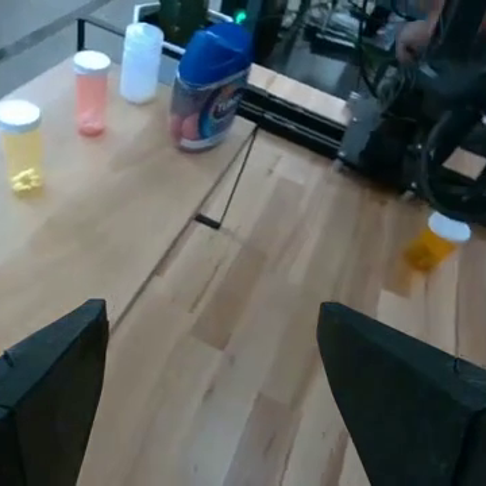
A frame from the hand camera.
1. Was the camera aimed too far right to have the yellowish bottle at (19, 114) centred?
yes
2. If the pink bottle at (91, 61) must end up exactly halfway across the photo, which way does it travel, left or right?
right
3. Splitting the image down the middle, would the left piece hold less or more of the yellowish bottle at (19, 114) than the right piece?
more
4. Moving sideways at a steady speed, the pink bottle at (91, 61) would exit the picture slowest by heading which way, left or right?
right
